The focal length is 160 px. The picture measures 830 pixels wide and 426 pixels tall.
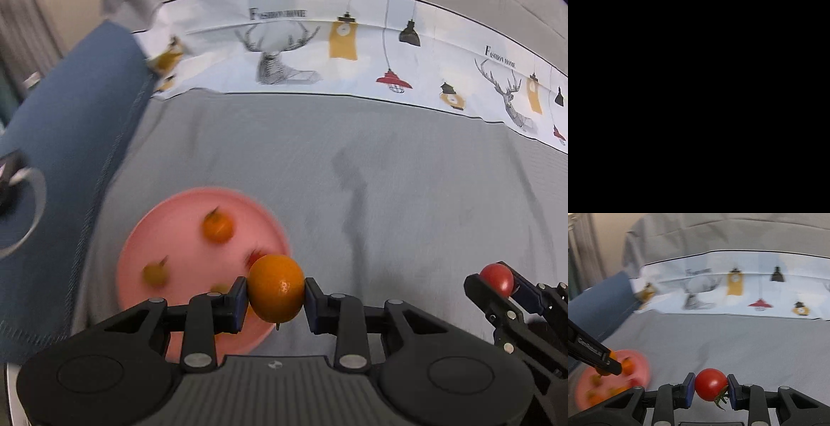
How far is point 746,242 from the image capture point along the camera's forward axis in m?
0.556

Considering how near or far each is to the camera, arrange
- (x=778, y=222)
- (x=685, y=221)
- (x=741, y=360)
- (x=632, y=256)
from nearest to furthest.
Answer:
1. (x=741, y=360)
2. (x=778, y=222)
3. (x=685, y=221)
4. (x=632, y=256)

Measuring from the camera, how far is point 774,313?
474 millimetres

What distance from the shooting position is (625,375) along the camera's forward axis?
345mm

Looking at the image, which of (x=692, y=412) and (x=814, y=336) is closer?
(x=692, y=412)

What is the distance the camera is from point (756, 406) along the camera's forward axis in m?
0.066

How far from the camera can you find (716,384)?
121 millimetres

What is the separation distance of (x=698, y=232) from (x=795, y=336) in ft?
1.675

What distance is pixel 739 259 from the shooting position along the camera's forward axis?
0.582m

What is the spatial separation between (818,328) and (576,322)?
694 millimetres

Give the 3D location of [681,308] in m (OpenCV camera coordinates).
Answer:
(-0.063, -0.041, 0.599)

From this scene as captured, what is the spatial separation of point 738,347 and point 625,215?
99.1 cm

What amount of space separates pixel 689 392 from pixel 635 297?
638 mm

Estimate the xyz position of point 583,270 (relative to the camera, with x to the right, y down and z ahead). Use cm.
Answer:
(-68.4, -30.7, 77.5)

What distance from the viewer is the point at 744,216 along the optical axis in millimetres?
527

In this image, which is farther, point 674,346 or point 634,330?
point 634,330

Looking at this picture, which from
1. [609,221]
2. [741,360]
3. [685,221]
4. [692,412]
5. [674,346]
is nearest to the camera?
[692,412]

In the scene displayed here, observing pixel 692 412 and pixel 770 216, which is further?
pixel 770 216

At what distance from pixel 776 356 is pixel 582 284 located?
3.389 feet

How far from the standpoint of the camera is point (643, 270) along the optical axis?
0.656m

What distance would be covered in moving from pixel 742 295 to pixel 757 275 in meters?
0.106

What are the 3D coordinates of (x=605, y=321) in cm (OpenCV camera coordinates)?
(-32.0, -0.1, 50.0)

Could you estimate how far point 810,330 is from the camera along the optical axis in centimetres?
37.1
